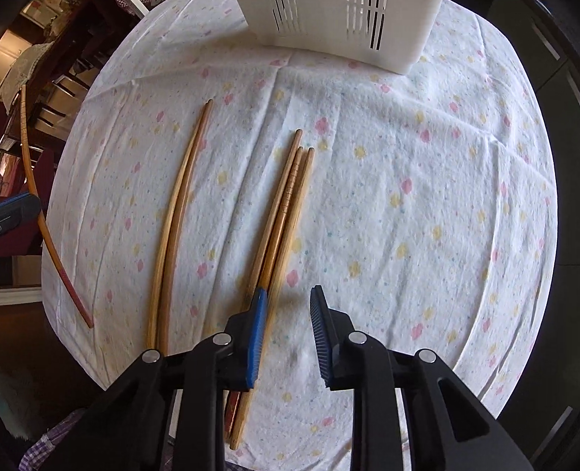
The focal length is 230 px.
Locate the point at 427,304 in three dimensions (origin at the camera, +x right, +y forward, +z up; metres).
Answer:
(0.086, 0.123, -0.042)

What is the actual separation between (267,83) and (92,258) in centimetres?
22.5

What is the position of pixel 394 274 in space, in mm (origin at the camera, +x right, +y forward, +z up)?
(63, 128, -23)

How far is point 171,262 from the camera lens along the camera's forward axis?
0.149m

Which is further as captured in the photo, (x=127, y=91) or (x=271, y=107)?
(x=127, y=91)

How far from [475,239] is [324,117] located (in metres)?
0.130

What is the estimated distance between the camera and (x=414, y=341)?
12.2cm

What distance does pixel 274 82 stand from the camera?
0.477 ft

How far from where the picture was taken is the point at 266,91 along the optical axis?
0.481 feet

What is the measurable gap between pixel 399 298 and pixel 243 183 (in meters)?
0.121

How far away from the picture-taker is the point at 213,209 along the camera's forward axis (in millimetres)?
148

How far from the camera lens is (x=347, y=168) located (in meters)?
0.137

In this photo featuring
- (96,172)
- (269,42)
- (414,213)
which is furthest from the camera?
(96,172)

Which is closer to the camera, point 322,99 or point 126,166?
point 322,99

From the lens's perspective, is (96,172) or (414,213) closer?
(414,213)

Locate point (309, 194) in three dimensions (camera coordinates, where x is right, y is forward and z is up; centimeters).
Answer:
(1.2, 14.0, 2.5)

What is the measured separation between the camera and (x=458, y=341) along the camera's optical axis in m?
0.115

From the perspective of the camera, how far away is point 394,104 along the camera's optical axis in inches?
5.19

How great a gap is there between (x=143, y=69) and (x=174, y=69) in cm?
6.3

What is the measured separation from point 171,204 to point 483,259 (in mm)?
221

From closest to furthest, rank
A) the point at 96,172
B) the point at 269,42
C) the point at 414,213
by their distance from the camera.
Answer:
the point at 414,213 → the point at 269,42 → the point at 96,172

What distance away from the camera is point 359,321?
12.9cm

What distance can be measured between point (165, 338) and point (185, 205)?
10.2 centimetres
